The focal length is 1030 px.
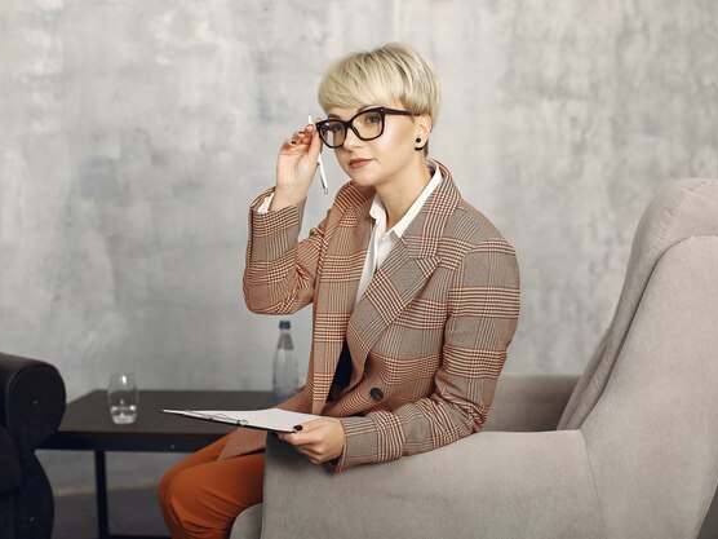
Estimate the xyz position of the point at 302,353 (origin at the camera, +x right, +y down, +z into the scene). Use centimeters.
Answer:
(-20, 30, 366)

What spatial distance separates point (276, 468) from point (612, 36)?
2.47 metres

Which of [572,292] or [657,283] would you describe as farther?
[572,292]

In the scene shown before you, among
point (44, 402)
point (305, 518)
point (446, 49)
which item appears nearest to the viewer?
point (305, 518)

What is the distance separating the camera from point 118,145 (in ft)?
11.8

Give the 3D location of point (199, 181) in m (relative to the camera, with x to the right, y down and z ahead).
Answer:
(-0.56, -0.31, 3.59)

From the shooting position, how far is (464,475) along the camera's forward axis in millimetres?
1523

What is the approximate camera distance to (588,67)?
3.54 metres

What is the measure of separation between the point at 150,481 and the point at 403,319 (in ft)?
7.39

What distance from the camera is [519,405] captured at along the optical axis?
2.11 m

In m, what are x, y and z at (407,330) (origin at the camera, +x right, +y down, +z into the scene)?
(0.08, 0.10, 1.73)

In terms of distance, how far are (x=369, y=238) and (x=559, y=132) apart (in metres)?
1.86

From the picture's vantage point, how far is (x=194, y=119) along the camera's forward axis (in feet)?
11.7

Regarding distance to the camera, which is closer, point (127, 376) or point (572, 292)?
point (127, 376)

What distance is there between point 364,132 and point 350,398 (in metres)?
0.46

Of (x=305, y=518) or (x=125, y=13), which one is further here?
(x=125, y=13)

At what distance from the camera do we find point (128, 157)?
359 centimetres

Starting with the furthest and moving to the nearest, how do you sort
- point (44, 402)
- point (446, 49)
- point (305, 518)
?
point (446, 49)
point (44, 402)
point (305, 518)

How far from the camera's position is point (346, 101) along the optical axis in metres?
1.74

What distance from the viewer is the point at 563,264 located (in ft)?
11.9

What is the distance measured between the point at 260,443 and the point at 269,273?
1.02 ft

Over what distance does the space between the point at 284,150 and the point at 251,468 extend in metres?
0.60

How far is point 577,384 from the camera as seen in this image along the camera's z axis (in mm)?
1985
